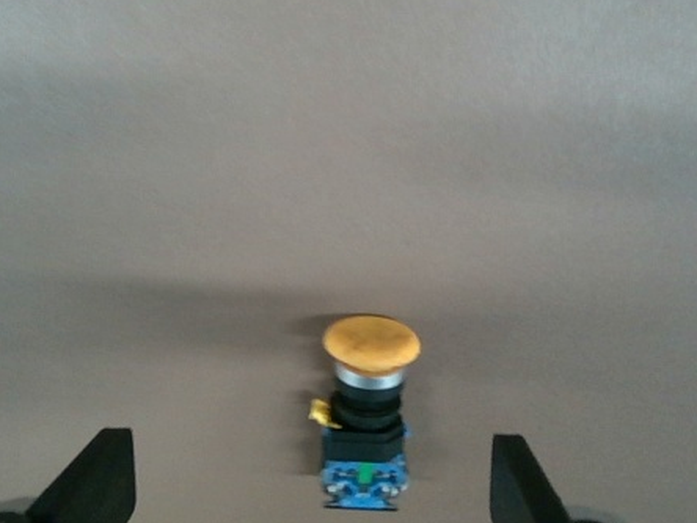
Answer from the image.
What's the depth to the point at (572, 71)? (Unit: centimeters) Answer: The camera is 24 cm from the point at (572, 71).
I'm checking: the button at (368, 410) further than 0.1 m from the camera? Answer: yes
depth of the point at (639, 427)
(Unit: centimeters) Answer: 29 cm.
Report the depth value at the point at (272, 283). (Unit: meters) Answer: 0.26 m from the camera.
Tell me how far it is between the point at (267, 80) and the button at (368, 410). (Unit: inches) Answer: Somewhere around 5 in.
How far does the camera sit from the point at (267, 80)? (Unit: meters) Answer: Maybe 0.24 m.
